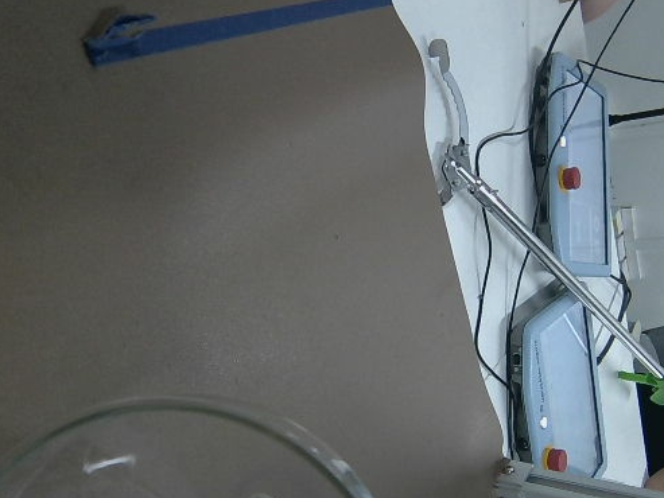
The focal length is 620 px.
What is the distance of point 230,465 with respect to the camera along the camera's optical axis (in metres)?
0.276

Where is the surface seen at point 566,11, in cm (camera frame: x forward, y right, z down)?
(93.0, 34.8, -35.2)

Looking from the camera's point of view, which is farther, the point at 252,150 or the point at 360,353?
the point at 360,353

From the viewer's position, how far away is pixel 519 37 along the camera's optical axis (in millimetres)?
795

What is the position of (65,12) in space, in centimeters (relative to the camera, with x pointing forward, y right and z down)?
(24.6, -10.1, -9.0)

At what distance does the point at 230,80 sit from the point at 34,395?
16.5 centimetres

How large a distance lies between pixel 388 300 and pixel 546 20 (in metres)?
0.637

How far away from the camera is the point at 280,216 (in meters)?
0.325

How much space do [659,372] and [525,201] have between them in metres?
0.419

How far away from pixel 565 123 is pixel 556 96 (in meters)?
0.038

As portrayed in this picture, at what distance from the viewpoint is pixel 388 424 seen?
38.7 centimetres

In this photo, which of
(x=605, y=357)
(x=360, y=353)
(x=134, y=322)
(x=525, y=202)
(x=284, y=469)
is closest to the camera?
(x=134, y=322)

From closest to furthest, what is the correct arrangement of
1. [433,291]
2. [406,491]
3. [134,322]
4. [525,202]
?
[134,322], [406,491], [433,291], [525,202]

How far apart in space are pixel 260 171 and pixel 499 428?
1.017 feet

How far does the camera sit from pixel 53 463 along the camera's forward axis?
0.228 m

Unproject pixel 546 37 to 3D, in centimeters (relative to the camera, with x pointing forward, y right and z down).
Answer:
(85.9, 29.4, -29.1)

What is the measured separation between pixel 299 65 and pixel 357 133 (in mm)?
56

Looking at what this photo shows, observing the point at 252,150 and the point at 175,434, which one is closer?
the point at 175,434

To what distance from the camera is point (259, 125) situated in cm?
31.7

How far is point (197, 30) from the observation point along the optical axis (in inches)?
11.46

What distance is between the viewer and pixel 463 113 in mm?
654

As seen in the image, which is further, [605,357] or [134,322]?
[605,357]

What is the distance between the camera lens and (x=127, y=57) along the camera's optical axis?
0.264m
